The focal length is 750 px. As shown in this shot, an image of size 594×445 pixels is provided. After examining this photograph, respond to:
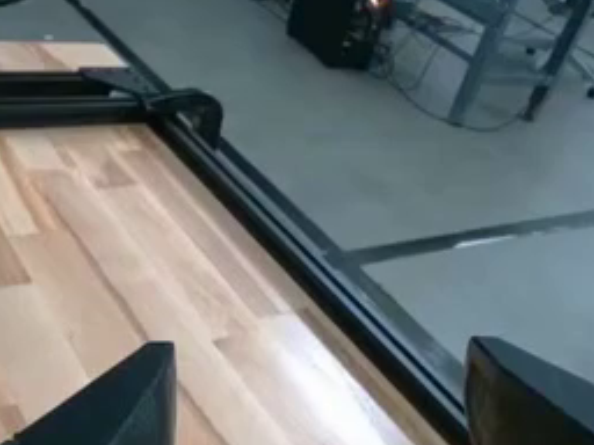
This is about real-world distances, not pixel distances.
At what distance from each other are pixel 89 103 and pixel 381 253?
5.654 ft

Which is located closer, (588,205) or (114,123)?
(114,123)

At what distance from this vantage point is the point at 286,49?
370.4cm

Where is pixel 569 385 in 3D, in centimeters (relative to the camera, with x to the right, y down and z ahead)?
(3.3, 2.0, 9.2)

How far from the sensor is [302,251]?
1.903 ft

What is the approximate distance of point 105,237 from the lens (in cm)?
54.6

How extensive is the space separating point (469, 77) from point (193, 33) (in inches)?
50.35

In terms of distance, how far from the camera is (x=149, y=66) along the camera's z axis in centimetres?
308.5

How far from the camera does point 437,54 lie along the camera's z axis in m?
4.06

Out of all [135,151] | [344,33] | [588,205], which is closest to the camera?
[135,151]

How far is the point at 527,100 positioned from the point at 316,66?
3.663 ft

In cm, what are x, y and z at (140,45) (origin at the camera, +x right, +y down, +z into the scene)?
(-67.7, -76.3, 325.3)

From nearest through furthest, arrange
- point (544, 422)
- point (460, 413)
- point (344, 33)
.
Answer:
point (544, 422), point (460, 413), point (344, 33)

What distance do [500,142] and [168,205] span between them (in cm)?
299.4

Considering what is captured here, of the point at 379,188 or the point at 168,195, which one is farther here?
the point at 379,188

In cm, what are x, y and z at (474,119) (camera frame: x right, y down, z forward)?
(82.0, -47.9, 357.9)

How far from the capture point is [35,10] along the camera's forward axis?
3239 millimetres

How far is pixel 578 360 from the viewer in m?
2.16

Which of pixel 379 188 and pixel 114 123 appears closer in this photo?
pixel 114 123

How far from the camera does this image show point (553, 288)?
246.4 centimetres

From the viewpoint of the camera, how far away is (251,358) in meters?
0.48

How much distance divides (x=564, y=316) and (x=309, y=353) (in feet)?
6.65

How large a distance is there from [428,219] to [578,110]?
77.91 inches
